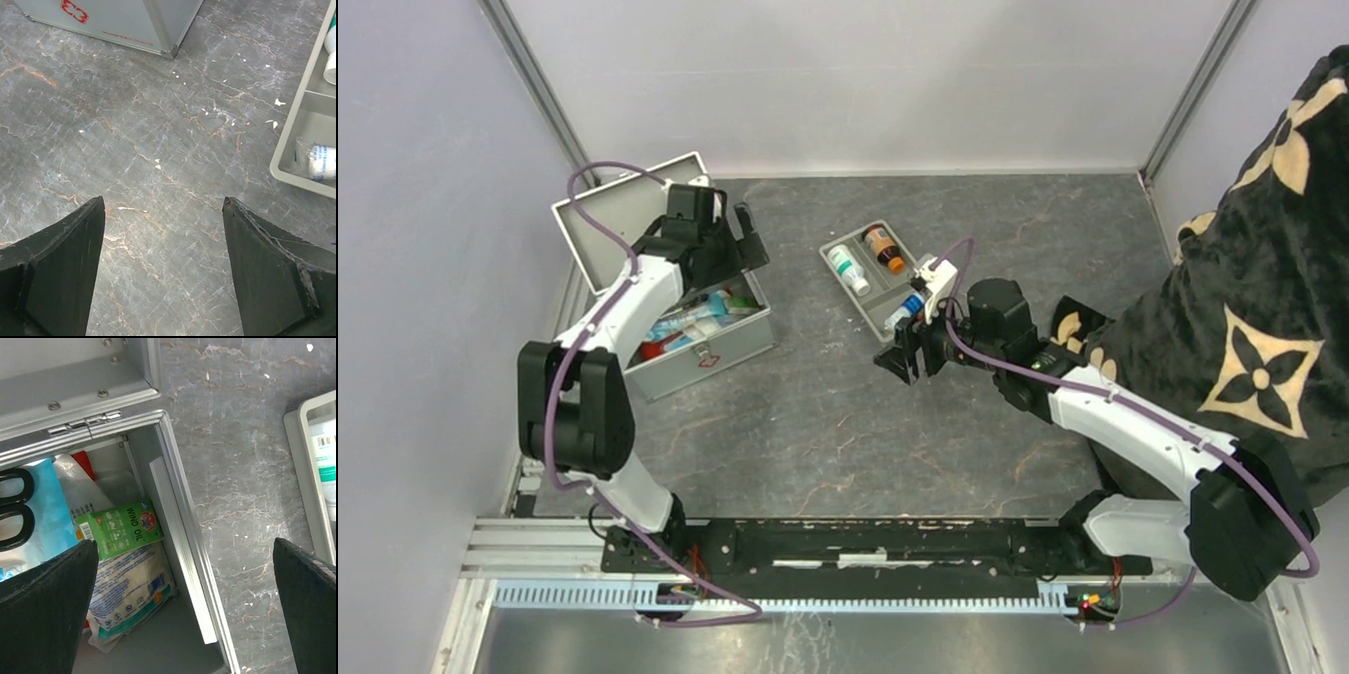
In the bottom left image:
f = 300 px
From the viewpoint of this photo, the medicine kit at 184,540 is 16.3 centimeters away.
